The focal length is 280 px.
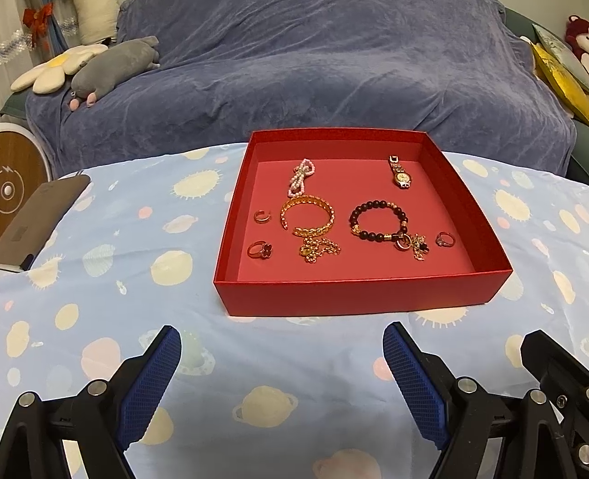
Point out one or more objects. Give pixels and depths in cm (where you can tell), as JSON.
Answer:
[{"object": "gold filigree bangle", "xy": [308, 215]}, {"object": "square red tray", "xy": [361, 296], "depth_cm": 20.0}, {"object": "pale blue planet-print cloth", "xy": [200, 384], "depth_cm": 18.4}, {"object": "bunched gold chain", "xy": [321, 249]}, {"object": "plain open ring", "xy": [261, 216]}, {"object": "stone-set ring", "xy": [445, 240]}]

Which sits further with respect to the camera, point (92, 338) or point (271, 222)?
point (271, 222)

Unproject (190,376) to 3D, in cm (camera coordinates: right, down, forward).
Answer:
(-8.0, 10.5, 18.9)

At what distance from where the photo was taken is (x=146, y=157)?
84.3 centimetres

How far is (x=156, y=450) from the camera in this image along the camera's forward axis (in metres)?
0.144

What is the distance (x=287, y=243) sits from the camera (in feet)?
0.919

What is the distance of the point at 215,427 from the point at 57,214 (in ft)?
1.310

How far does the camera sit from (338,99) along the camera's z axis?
0.736m

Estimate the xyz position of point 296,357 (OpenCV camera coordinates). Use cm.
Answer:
(0.2, 8.9, 20.0)

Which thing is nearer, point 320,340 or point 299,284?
point 299,284

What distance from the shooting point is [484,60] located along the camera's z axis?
0.836m

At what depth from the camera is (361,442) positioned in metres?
0.152

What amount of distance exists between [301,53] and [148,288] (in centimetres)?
99.0

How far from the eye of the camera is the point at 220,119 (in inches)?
30.73

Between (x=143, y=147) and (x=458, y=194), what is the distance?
0.919 m

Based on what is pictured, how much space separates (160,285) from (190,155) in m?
0.235

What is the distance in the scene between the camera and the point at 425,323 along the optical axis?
21.2 cm

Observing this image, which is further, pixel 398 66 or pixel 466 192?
pixel 398 66
